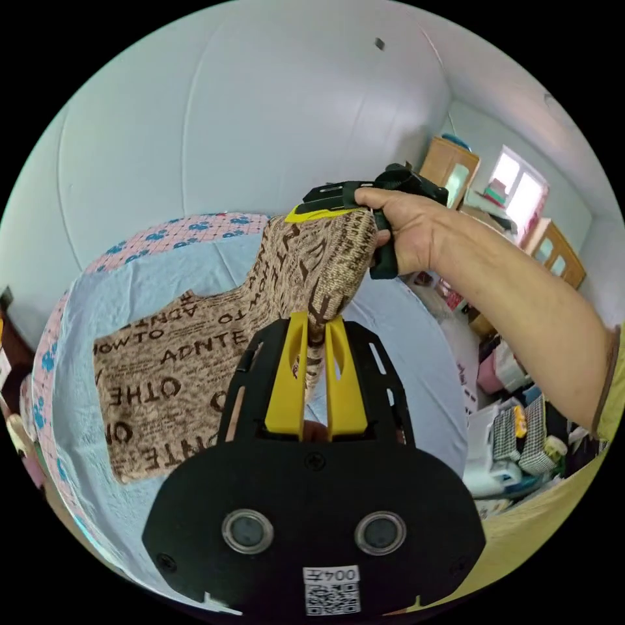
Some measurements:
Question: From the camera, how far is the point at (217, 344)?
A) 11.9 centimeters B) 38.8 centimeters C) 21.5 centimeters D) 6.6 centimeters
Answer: B

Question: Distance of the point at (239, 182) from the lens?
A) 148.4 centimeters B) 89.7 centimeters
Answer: B

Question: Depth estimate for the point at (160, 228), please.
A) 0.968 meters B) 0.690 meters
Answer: B

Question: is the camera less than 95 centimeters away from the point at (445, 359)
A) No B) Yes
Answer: B

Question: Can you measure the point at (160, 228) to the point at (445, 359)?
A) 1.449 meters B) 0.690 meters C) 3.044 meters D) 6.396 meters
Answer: A

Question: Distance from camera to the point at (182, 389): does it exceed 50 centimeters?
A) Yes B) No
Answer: B

